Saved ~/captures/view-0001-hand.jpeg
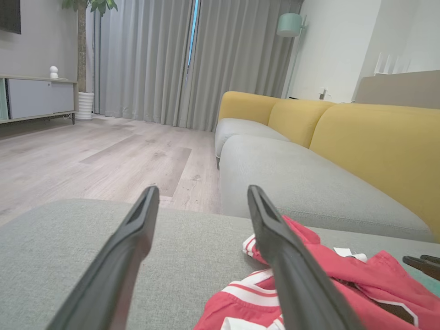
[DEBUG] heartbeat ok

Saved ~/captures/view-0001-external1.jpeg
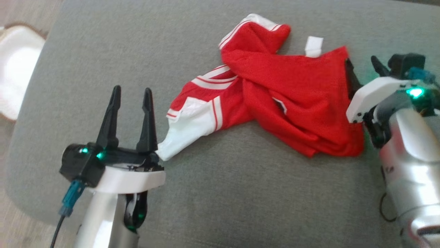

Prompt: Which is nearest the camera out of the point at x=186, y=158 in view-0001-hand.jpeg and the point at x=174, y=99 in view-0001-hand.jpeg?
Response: the point at x=186, y=158 in view-0001-hand.jpeg

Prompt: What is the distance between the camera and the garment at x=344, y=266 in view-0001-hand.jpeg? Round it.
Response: 24 centimetres

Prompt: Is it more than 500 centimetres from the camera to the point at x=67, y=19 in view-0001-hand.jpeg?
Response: no

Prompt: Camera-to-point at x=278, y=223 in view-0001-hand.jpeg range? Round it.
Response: 8 centimetres

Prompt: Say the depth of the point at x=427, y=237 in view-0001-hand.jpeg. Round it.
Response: 66 centimetres

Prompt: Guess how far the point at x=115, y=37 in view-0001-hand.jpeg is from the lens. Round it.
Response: 326 centimetres

